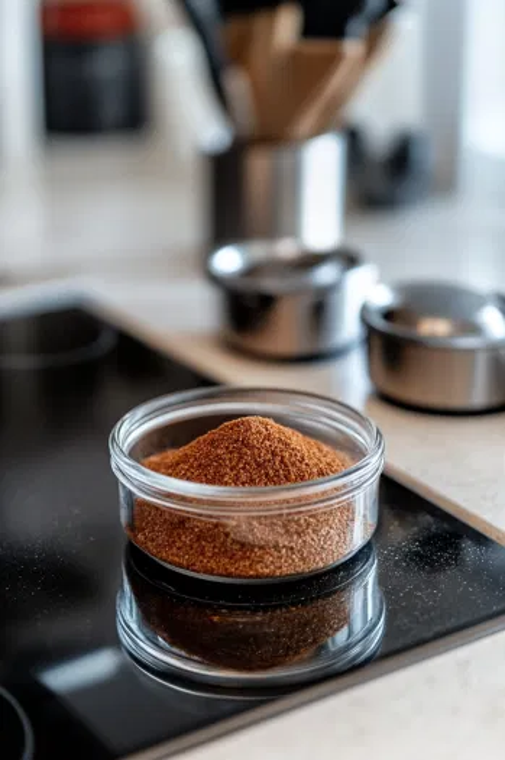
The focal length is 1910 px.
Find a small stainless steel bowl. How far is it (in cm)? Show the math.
Position in the image: (290, 297)
Opposite edges: (213, 281), (362, 304)
Apparent size = √((362 - 213)² + (304 - 281)²) = 151 px
Physical size ≈ 9.4 cm
Depth = focal length × physical size / apparent size = 1910 × 9.4 / 151 = 118.9 cm
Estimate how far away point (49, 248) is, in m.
1.49
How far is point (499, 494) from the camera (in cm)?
100.0
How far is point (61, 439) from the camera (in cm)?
108.9
